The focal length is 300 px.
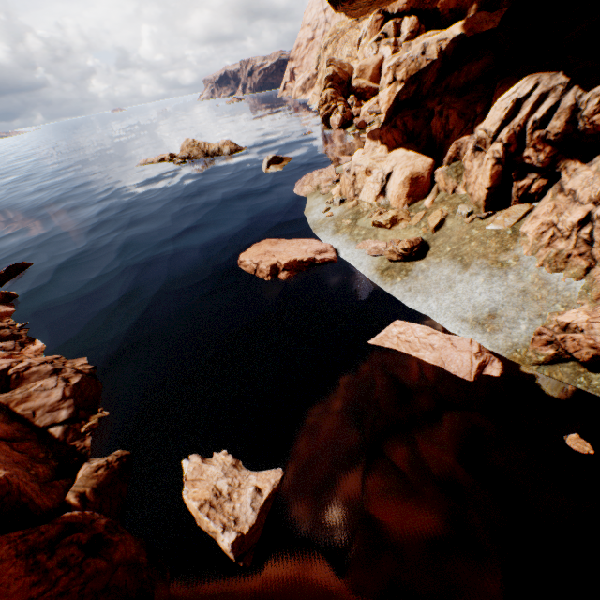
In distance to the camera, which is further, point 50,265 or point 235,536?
point 50,265

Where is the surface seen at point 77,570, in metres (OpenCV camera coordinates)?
(-3.88, 4.71, 5.22)

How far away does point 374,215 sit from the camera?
1631cm

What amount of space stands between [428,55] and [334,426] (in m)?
45.2

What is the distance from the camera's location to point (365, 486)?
7.26 meters

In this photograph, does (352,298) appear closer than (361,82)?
Yes

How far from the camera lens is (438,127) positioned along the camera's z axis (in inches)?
584

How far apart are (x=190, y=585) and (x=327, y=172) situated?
2511 centimetres

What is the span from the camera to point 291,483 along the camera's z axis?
7570 millimetres

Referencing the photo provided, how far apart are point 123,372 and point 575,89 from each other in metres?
18.1

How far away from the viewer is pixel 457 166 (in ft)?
44.5

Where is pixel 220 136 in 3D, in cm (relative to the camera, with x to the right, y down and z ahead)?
(-1507, -3112, 5706)

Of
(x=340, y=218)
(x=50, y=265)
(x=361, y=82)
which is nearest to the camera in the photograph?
(x=340, y=218)

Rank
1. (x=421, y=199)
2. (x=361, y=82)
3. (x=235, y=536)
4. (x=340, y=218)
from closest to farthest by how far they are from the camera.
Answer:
1. (x=235, y=536)
2. (x=421, y=199)
3. (x=340, y=218)
4. (x=361, y=82)

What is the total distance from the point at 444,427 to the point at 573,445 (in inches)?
111

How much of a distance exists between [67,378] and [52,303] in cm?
859

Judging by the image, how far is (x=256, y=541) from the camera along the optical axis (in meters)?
6.70

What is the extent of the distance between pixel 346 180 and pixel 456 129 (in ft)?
21.6

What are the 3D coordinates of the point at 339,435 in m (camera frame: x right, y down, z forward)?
(1.11, 3.76, 8.32)

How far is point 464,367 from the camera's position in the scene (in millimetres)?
9180

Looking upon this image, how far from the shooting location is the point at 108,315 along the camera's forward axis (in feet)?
48.7

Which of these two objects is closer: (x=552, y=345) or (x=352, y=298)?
(x=552, y=345)

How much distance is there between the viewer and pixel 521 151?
34.9 ft
